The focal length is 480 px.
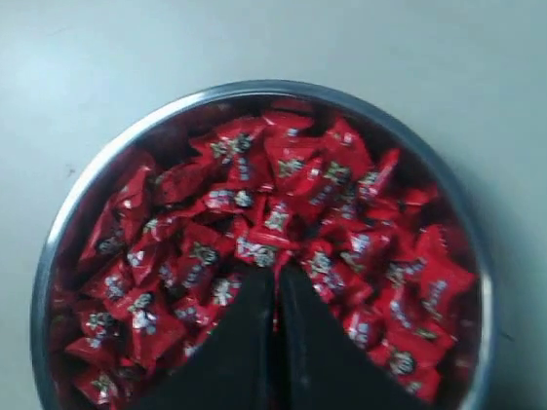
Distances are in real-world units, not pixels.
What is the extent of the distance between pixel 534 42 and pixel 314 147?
13.6cm

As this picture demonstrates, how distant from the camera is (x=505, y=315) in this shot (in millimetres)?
250

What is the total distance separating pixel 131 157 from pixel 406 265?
0.518ft

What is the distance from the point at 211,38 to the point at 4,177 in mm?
158

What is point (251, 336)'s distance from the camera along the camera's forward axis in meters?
0.086

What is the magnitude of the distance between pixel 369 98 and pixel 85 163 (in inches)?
7.00

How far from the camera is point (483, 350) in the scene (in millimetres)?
217

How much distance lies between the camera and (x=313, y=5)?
0.285 metres

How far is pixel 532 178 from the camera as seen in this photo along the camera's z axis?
0.830 ft

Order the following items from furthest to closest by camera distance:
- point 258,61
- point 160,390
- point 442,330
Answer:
point 258,61 → point 442,330 → point 160,390

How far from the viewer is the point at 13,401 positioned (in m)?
0.295

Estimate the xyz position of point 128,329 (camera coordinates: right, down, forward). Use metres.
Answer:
(-0.081, 0.069, 0.276)

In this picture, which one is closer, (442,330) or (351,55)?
(442,330)

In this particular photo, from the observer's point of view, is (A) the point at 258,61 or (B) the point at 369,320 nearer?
(B) the point at 369,320

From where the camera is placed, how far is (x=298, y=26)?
0.936ft

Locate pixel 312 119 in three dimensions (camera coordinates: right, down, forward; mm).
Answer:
(21, -46, 255)

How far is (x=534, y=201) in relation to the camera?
0.252 m

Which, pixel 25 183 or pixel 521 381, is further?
pixel 25 183

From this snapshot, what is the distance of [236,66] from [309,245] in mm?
120

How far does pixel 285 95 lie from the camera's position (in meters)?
0.246

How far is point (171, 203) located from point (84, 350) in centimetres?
8.8

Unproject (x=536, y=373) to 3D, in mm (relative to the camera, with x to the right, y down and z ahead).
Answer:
(131, 83, 245)

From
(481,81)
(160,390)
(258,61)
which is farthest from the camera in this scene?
(258,61)
